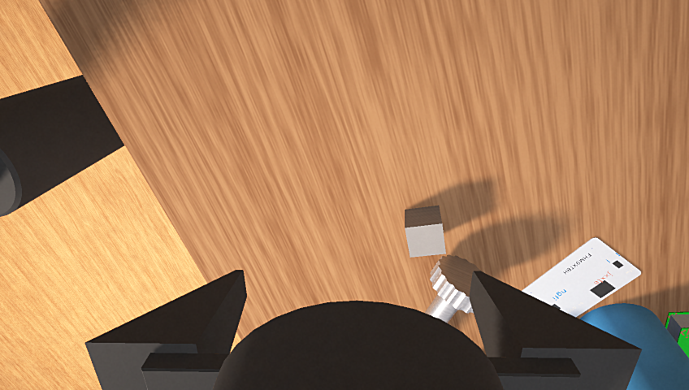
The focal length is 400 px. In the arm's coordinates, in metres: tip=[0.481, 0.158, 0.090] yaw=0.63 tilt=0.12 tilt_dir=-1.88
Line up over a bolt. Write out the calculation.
Bolt: at (451, 287)
Where the gripper would land: (378, 137)
Error right in the picture ≈ 0.058 m
Error up in the picture ≈ -0.099 m
Picture right, in the arm's axes = (cos(yaw), sin(yaw)) = (cos(0.63), sin(0.63)) = (0.808, 0.589)
Picture up, in the arm's axes = (-sin(yaw), cos(yaw)) = (-0.589, 0.808)
Move = error right × picture right + error up × picture up = 0.058 × (0.808, 0.589) + (-0.099) × (-0.589, 0.808) = (0.105, -0.046) m
Goal = tip + move = (0.481, 0.158) + (0.105, -0.046) = (0.586, 0.112) m
Length of the move = √(0.105² + (-0.046)²) = 0.115 m
Lined up already (within 0.02 m)? 0.115 ≥ 0.02, so no
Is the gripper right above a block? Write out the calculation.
Block: at (424, 231)
Where the gripper would land: (378, 137)
Error right in the picture ≈ 0.037 m
Error up in the picture ≈ -0.062 m
Picture right, in the arm's axes = (cos(yaw), sin(yaw)) = (cos(0.63), sin(0.63)) = (0.808, 0.589)
Picture up, in the arm's axes = (-sin(yaw), cos(yaw)) = (-0.589, 0.808)
Move = error right × picture right + error up × picture up = 0.037 × (0.808, 0.589) + (-0.062) × (-0.589, 0.808) = (0.066, -0.028) m
Goal = tip + move = (0.481, 0.158) + (0.066, -0.028) = (0.547, 0.130) m
Length of the move = √(0.066² + (-0.028)²) = 0.072 m
Lined up (within 0.02 m)? 0.072 ≥ 0.02, so no
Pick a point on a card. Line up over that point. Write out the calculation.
Card: at (583, 278)
Where the gripper would land: (378, 137)
Error right in the picture ≈ 0.169 m
Error up in the picture ≈ -0.115 m
Picture right, in the arm's axes = (cos(yaw), sin(yaw)) = (cos(0.63), sin(0.63)) = (0.808, 0.589)
Picture up, in the arm's axes = (-sin(yaw), cos(yaw)) = (-0.589, 0.808)
Move = error right × picture right + error up × picture up = 0.169 × (0.808, 0.589) + (-0.115) × (-0.589, 0.808) = (0.204, 0.007) m
Goal = tip + move = (0.481, 0.158) + (0.204, 0.007) = (0.685, 0.165) m
Length of the move = √(0.204² + 0.007²) = 0.204 m
Lined up already (within 0.02 m)? 0.204 ≥ 0.02, so no
